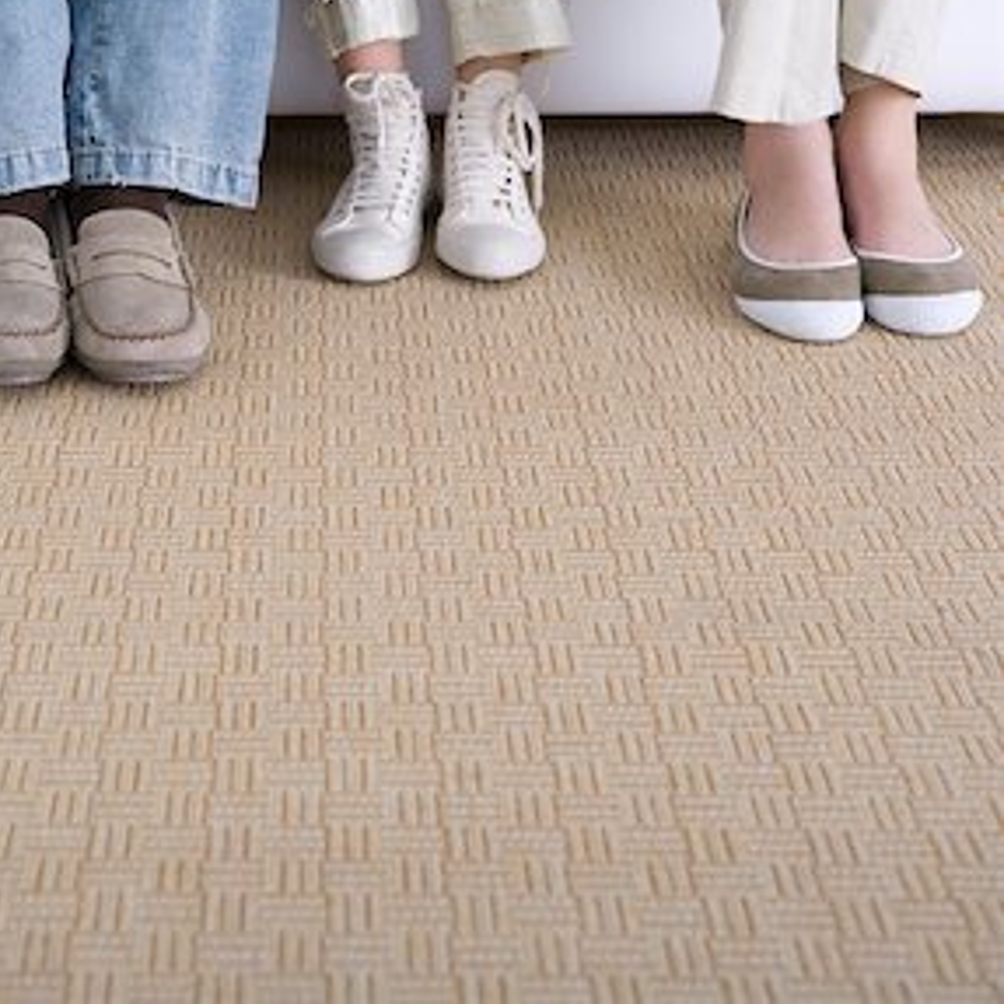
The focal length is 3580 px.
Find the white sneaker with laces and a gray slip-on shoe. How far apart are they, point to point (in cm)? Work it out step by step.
White sneaker with laces: pixel (495, 180), depth ≈ 303.6 cm
Gray slip-on shoe: pixel (134, 302), depth ≈ 277.6 cm
Difference in the image plane ≈ 32.2 cm
Depth difference = 303.6 - 277.6 = 26.0 cm
Distance = √(difference in the image plane² + depth difference²) = √(32.2² + 26.0²) = 41.4 cm
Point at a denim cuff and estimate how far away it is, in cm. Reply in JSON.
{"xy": [169, 173], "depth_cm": 285.3}
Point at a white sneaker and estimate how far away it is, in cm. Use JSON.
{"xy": [379, 183], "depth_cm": 303.3}
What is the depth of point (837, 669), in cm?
238.7
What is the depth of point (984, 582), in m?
2.491
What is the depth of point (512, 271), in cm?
299.6
